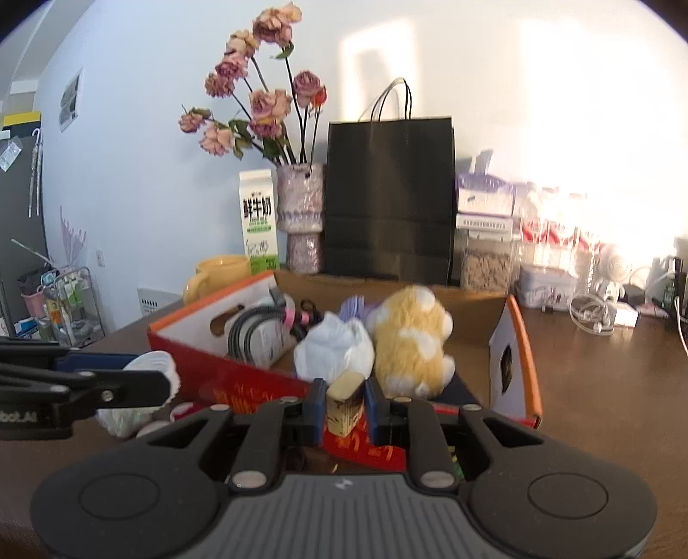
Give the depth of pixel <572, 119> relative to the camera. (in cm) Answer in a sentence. In camera coordinates, pixel <572, 119> has a depth of 45.3 centimetres.
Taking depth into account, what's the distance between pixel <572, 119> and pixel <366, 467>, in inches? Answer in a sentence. Measured in 3D, the distance from pixel <572, 119> to pixel <366, 467> is 29.0 inches.
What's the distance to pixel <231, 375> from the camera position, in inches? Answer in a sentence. From where the picture was taken, pixel <231, 375> is about 8.9 inches away.
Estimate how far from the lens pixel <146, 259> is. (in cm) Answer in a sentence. From where the picture was taken, pixel <146, 259> is about 110.5 centimetres away.
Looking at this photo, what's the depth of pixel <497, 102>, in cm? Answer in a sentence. Pixel <497, 102> is at a depth of 51.1 centimetres.
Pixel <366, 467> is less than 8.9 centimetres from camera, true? no
